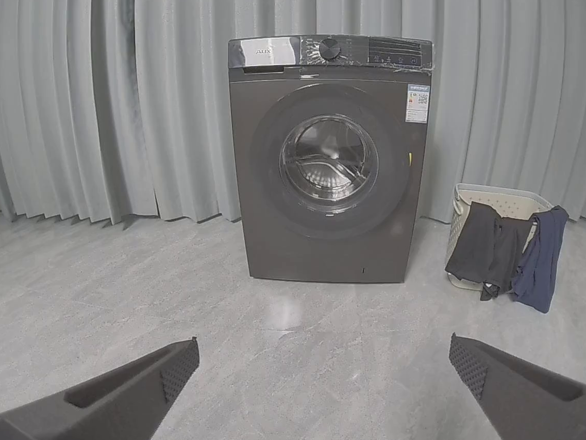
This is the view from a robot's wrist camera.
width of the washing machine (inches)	22.7
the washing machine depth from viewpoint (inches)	28.3
